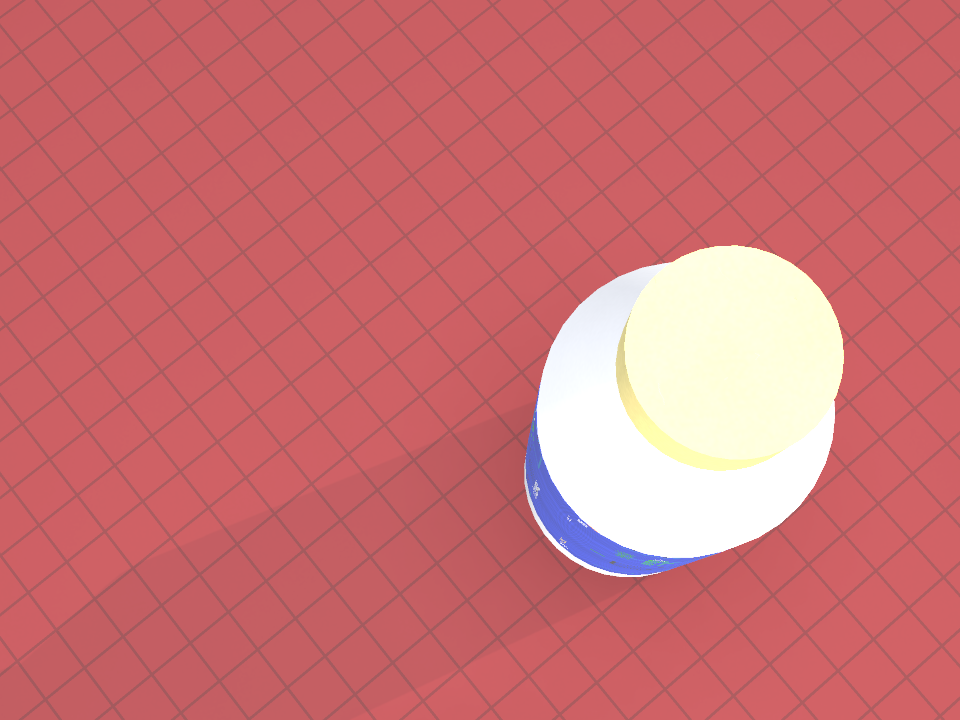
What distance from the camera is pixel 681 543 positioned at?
0.218m

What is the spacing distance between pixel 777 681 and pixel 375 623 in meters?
0.096

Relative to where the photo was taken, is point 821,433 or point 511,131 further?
point 511,131

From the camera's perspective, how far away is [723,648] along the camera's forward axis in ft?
1.035

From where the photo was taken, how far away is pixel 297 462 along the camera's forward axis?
32.5 centimetres

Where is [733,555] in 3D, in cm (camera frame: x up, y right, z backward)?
(-4.7, 6.1, -32.0)

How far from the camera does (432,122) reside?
1.123ft

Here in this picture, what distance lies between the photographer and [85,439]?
0.326 m

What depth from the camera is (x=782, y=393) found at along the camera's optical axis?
18.1 cm

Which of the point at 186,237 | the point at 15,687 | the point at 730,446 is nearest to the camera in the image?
the point at 730,446

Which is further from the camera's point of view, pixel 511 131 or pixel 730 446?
pixel 511 131

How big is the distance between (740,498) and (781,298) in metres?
0.037

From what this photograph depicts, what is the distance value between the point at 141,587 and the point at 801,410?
19.2cm

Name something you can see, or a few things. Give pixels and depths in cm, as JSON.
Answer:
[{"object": "bottle", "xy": [683, 411], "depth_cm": 18.1}]

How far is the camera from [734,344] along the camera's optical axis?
18.3 centimetres

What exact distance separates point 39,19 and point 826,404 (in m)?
0.252

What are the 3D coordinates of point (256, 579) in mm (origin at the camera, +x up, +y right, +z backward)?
(-53, -54, -319)

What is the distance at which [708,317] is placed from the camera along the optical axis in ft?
0.602
